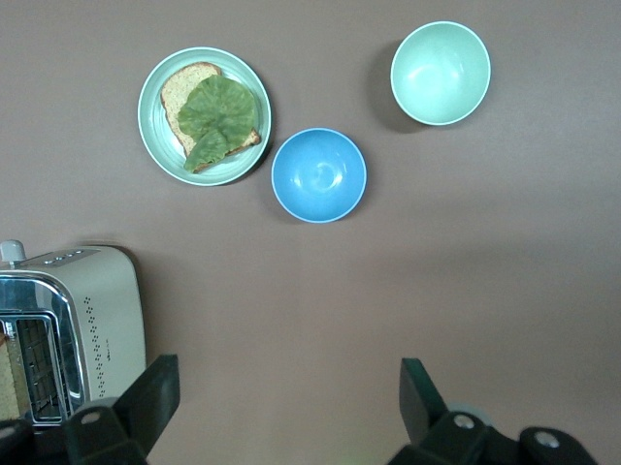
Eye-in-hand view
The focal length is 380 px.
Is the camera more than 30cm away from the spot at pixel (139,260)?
yes
